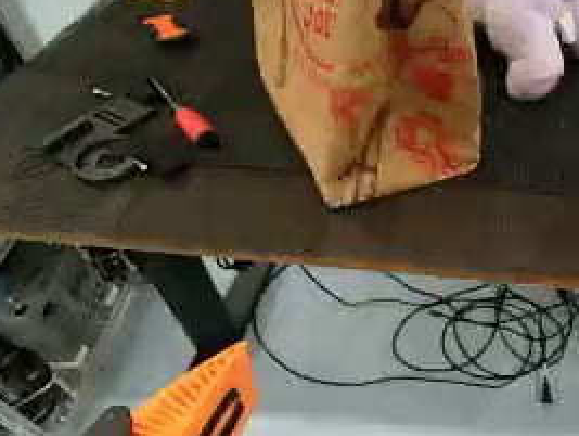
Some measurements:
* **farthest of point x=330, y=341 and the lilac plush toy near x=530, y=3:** point x=330, y=341
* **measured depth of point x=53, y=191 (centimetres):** 66.1
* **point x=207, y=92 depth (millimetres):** 758
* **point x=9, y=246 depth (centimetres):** 99.6
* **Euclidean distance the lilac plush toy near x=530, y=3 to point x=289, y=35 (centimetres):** 29.7
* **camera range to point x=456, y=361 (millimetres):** 1089
